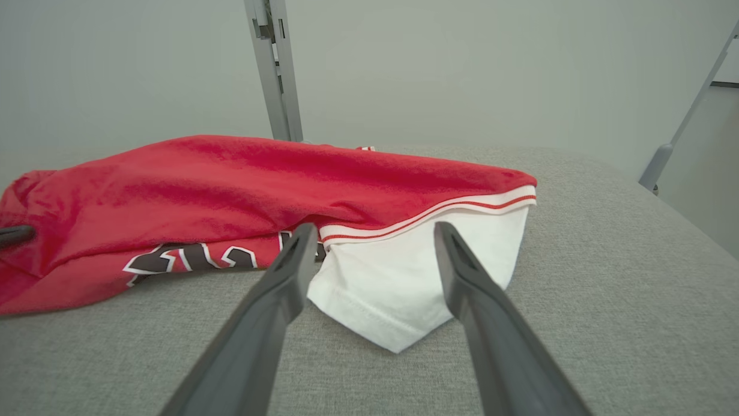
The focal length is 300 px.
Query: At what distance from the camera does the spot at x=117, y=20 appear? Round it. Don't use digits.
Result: fifty-eight centimetres
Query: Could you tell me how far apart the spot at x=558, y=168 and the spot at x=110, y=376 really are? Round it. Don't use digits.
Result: forty-six centimetres
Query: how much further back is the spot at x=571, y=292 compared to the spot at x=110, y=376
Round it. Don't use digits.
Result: five centimetres
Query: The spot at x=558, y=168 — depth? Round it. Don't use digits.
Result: thirty-seven centimetres
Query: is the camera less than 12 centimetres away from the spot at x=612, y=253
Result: no
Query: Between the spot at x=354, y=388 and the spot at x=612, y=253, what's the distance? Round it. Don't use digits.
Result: twenty-four centimetres
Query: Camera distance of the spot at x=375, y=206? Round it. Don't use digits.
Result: twenty-three centimetres
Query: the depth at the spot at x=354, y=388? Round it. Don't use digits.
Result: sixteen centimetres
